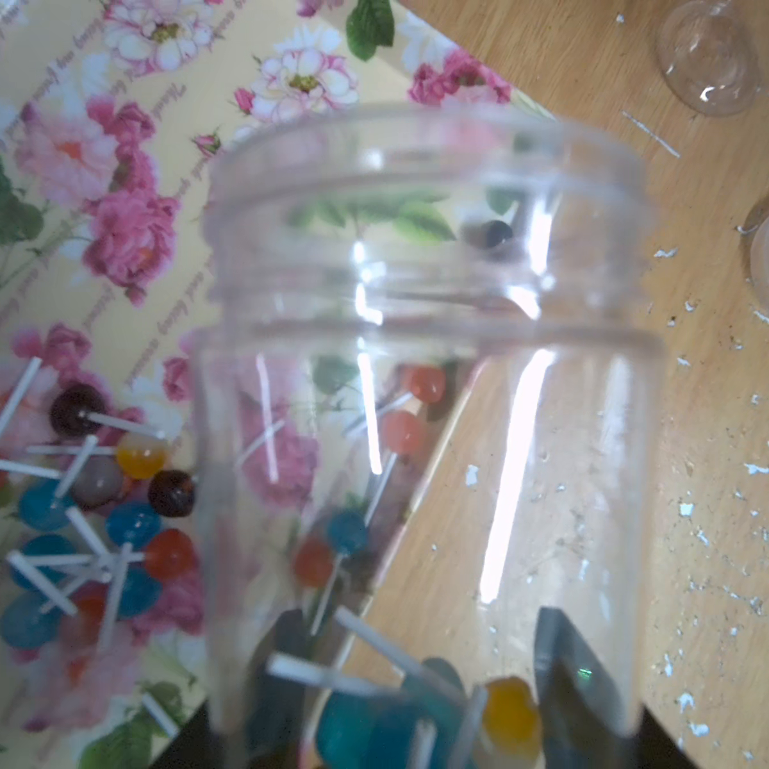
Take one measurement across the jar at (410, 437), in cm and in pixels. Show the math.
Physical size ≈ 17.7 cm
Edge pixels: (198, 440), (656, 435)
Size in the image = sqrt((656 - 198)^2 + (440 - 435)^2) = 458 px
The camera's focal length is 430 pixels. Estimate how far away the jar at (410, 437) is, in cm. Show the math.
Distance = focal length * physical size / size in the image = 430 * 17.7 / 458 = 16.6 cm
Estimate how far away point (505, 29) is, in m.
0.181
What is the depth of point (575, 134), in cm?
18.1
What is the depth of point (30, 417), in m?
0.138
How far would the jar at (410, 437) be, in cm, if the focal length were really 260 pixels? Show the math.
Distance = focal length * physical size / size in the image = 260 * 17.7 / 458 = 10.0 cm
